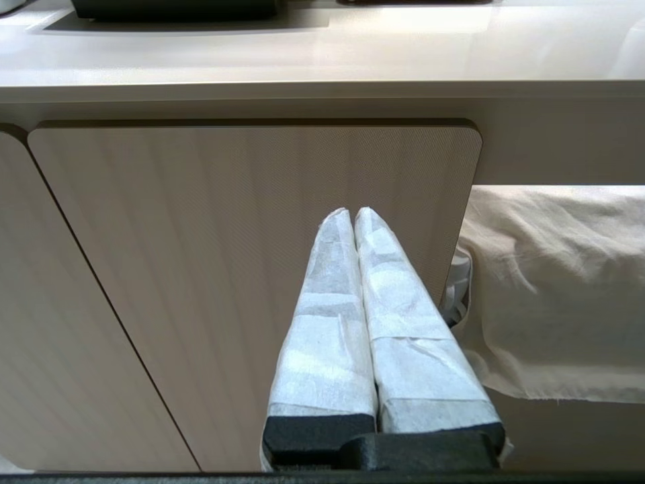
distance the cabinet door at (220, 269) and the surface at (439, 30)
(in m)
0.345 metres
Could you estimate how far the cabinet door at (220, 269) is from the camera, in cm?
49.8 centimetres
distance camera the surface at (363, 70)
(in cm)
37.3 centimetres
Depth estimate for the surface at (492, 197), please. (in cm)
70.4 centimetres
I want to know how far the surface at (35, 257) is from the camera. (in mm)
496 millimetres
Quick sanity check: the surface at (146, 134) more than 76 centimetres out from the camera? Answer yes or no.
no
